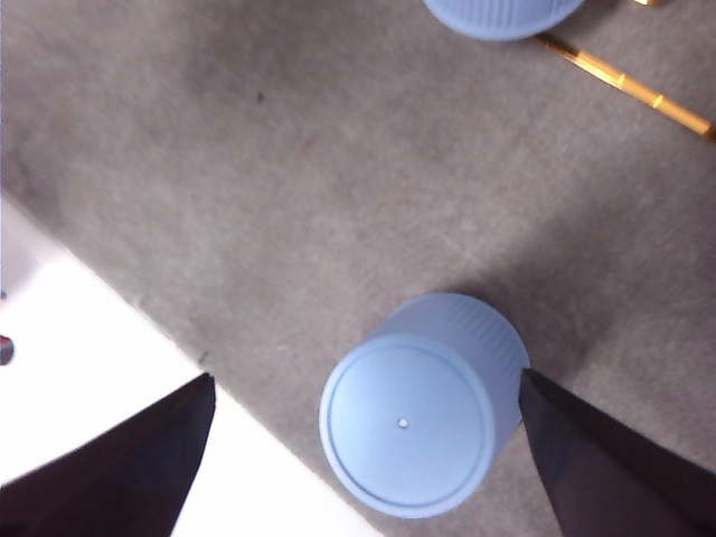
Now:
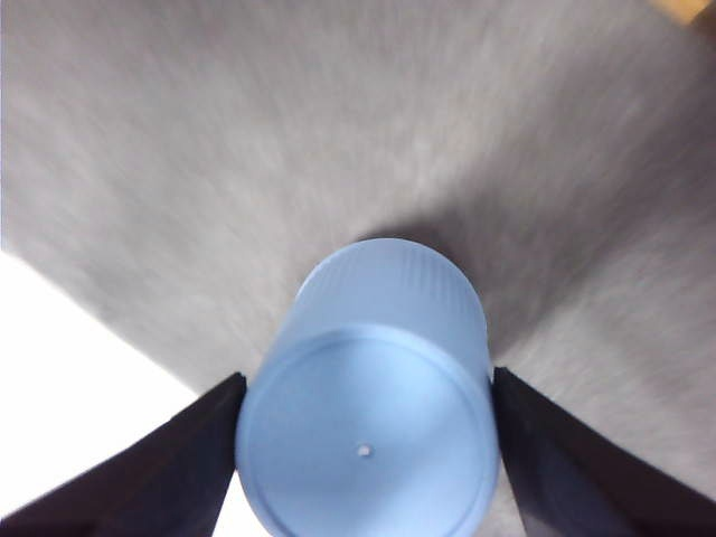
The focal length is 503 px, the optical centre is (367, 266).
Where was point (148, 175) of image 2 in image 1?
[251, 247]
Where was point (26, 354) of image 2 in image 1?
[136, 391]
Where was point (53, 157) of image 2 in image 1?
[180, 233]
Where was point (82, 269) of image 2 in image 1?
[191, 321]
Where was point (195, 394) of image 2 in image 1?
[272, 436]
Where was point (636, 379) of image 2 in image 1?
[664, 438]
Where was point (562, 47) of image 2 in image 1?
[582, 153]
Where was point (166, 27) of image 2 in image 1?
[275, 140]
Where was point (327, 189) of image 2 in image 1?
[390, 261]
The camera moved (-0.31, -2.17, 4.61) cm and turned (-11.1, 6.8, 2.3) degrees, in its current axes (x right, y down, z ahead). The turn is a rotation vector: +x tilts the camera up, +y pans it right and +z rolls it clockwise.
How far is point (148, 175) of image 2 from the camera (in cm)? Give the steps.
Match in image 1: (251, 247)
Lens distortion: small
Without the rotation = (251, 247) rotated by (11.1, -6.8, -2.3) degrees = (179, 151)
Shift in x = 179 - 148 = 31 px
Pixels from centre = 179 - 367 = -188 px
Depth = (focal length × move right - pixels from centre × move ahead) / shift = (503 × (-0.31) - (-188) × 4.61) / 31 = (-155.93 - (-866.68)) / 31 = 710.75 / 31 = 22.9 cm
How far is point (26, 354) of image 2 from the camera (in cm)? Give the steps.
Match in image 1: (136, 391)
Lens distortion: small
Without the rotation = (136, 391) rotated by (11.1, -6.8, -2.3) degrees = (71, 306)
Shift in y = 306 - 354 = -48 px
Pixels from centre = 306 - 266 = 40 px
Depth = (focal length × move down - pixels from centre × move ahead) / shift = (503 × (-2.17) - 40 × 4.61) / (-48) = (-1091.51 - 184.4) / (-48) = -1275.91 / (-48) = 26.6 cm
